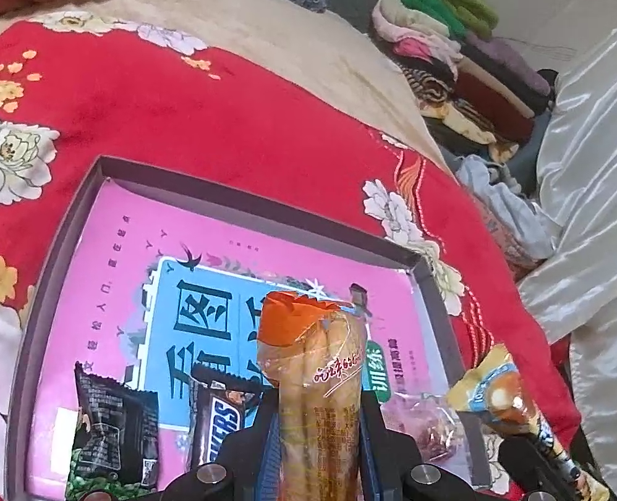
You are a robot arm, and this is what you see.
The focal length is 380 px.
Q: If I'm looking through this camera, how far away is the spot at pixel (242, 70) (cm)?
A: Roughly 52 centimeters.
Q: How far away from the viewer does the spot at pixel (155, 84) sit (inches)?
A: About 15 inches.
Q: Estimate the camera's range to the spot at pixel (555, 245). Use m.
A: Depth: 1.38 meters.
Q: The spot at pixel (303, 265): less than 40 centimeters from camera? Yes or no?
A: Yes.
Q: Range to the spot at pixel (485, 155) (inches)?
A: That's 63 inches.
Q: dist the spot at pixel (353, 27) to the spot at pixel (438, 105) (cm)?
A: approx 54 centimeters
